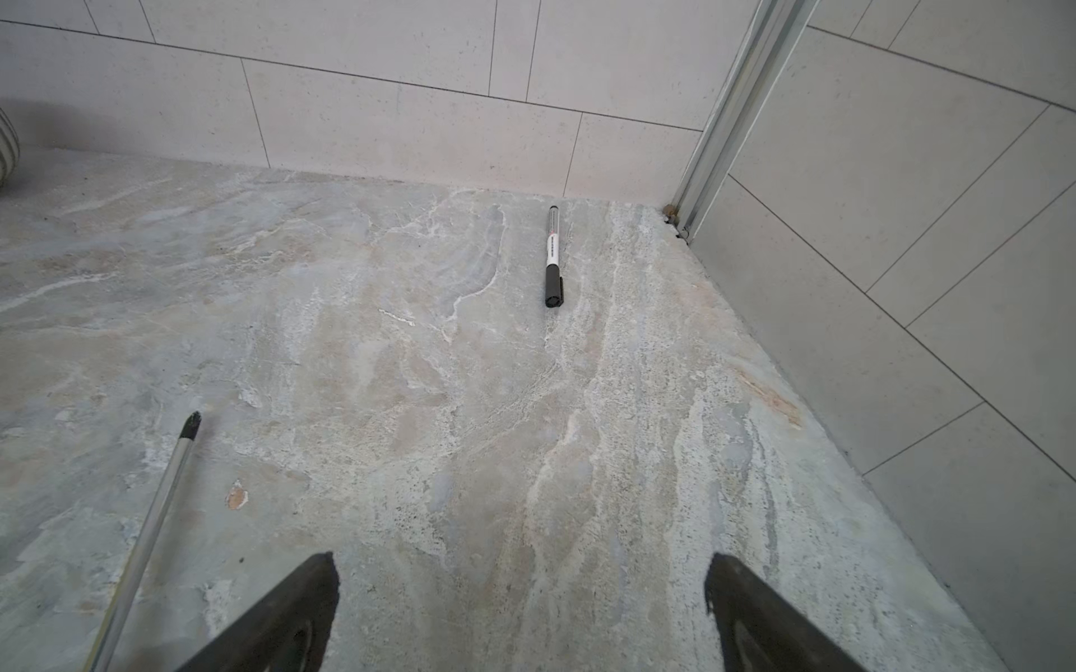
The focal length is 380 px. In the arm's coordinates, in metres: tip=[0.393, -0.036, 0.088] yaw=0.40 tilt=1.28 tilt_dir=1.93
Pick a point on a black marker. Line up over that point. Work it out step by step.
Black marker: at (555, 283)
Where the gripper would land: (498, 636)
Gap right in the image ≈ 0.029 m
Gap up in the image ≈ 0.212 m
Image right, in the arm's axes = (cos(yaw), sin(yaw)) = (cos(0.40), sin(0.40)) = (0.921, 0.389)
Image up, in the arm's axes = (-sin(yaw), cos(yaw)) = (-0.389, 0.921)
Move = gap right × image right + gap up × image up = 0.029 × (0.921, 0.389) + 0.212 × (-0.389, 0.921) = (-0.056, 0.207) m
Goal = tip + move = (0.393, -0.036) + (-0.056, 0.207) = (0.337, 0.171) m
Distance to move = √((-0.056)² + 0.207²) = 0.214 m
Lined up already (within 0.02 m)? 0.214 ≥ 0.02, so no
